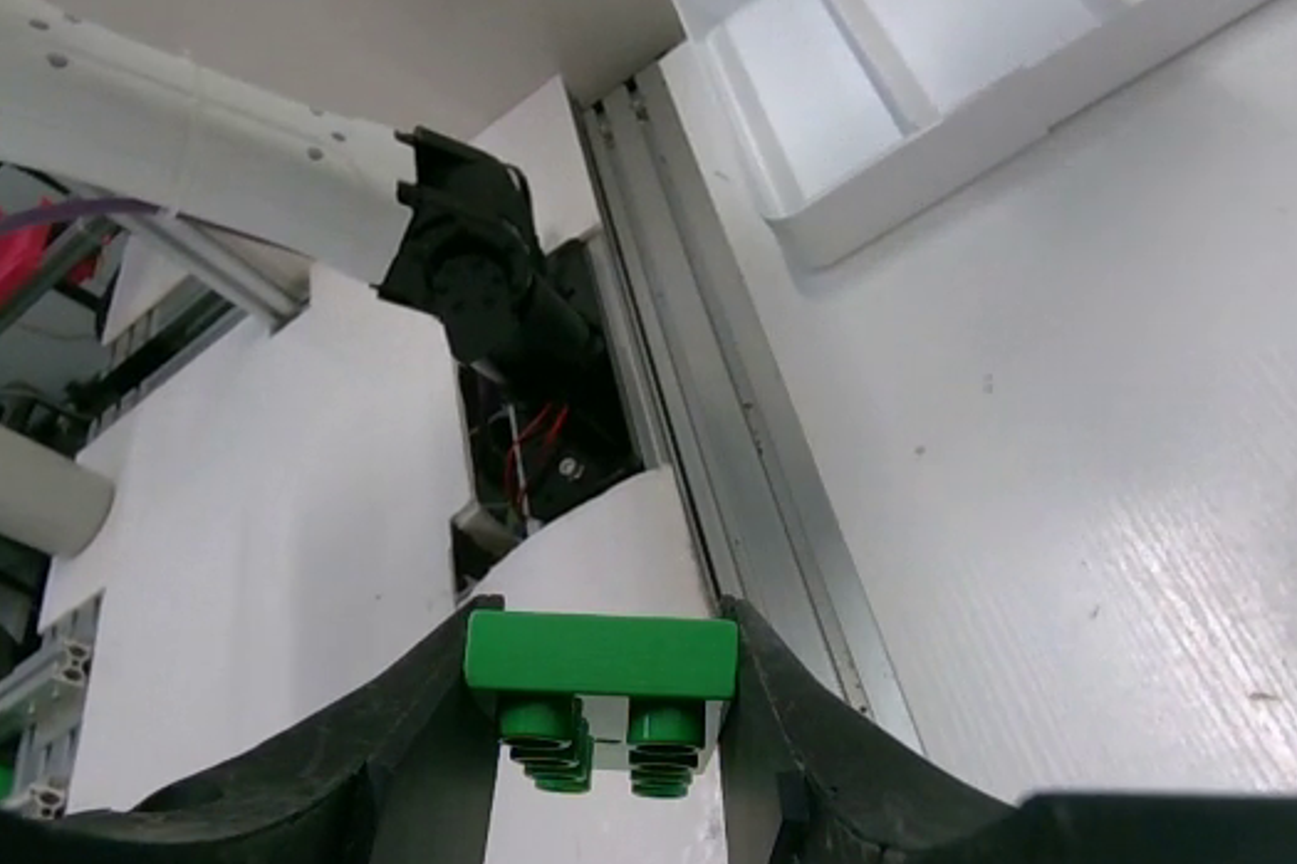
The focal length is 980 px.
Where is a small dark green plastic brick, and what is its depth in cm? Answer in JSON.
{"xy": [518, 652], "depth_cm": 11.3}
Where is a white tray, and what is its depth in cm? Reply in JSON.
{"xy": [887, 50], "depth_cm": 54.4}
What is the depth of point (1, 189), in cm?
139.2
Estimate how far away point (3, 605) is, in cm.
244.7
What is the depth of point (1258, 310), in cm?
36.5
